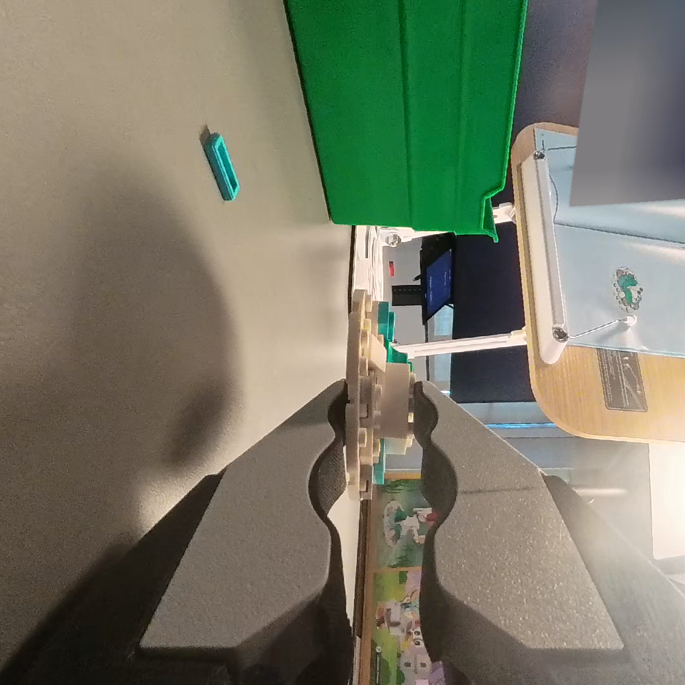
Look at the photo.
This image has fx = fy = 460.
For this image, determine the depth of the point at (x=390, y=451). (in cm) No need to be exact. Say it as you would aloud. Fourteen centimetres
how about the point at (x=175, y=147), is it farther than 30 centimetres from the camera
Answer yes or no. No
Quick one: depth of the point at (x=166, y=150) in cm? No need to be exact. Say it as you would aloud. Thirteen centimetres
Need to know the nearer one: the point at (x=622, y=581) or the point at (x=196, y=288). The point at (x=622, y=581)
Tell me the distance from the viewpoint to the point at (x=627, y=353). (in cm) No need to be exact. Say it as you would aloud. Thirty-nine centimetres
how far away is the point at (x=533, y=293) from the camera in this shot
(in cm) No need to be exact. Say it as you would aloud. Forty-one centimetres
